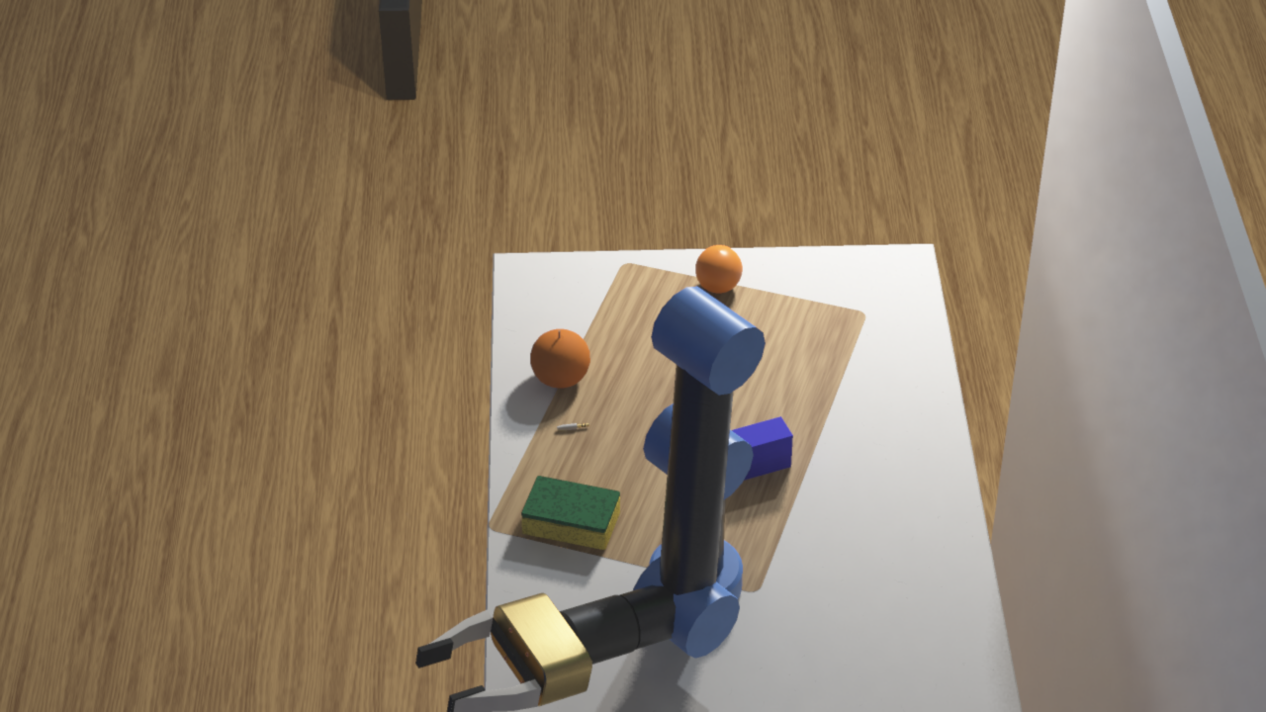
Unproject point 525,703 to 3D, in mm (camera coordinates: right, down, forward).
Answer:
(-101, 328, 2286)

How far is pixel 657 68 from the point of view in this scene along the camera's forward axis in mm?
4720

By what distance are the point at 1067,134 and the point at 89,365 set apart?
1.970 metres

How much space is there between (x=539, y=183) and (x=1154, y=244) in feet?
7.330

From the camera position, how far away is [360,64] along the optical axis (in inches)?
186.39

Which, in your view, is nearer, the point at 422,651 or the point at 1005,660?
the point at 422,651

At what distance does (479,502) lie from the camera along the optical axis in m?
3.847

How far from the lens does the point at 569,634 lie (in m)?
2.324

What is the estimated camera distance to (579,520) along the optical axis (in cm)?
256.5

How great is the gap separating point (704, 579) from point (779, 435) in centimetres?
30.1

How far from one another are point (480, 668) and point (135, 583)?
1.851 feet

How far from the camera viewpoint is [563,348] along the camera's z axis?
2.725m

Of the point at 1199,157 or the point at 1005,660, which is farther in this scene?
the point at 1005,660

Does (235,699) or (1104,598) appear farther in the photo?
(235,699)

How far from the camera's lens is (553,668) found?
2.288 metres

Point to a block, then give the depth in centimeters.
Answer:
(768, 446), 263.4 centimeters

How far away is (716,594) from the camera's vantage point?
93.70 inches

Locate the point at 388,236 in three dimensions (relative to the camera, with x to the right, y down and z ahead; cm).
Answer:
(-43.9, -21.4, 434.1)
